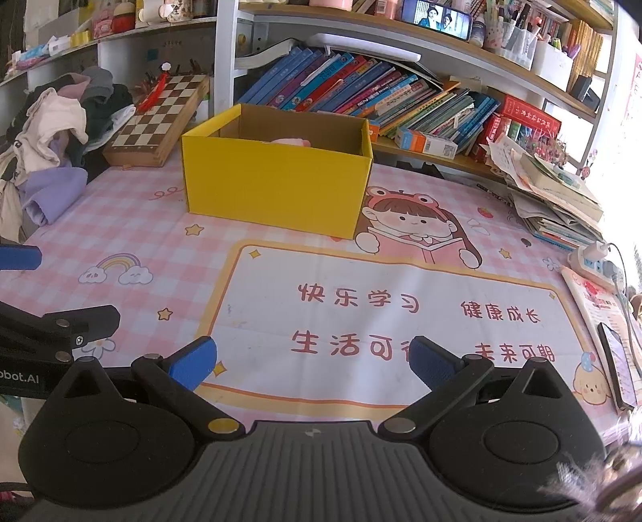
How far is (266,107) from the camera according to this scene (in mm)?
478

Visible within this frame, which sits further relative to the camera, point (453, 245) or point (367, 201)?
point (367, 201)

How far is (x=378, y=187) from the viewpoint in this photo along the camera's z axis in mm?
530

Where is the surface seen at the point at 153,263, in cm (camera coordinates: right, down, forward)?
(-18.7, -0.5, 31.9)

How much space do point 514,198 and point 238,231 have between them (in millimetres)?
545

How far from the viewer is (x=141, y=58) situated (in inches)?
26.76

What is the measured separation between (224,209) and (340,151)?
24.8 cm

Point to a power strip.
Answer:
(602, 263)

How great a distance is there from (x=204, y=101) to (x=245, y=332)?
618mm

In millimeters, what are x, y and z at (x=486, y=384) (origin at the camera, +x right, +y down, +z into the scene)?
(52, 34, 73)

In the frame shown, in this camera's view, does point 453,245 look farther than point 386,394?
Yes

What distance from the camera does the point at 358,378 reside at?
24.7cm

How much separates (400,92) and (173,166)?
520mm

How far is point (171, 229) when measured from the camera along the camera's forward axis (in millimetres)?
370

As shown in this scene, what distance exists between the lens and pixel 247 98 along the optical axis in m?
0.633

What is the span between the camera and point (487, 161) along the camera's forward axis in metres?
0.549

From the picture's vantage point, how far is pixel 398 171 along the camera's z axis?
60.8cm

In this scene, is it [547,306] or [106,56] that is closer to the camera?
[547,306]
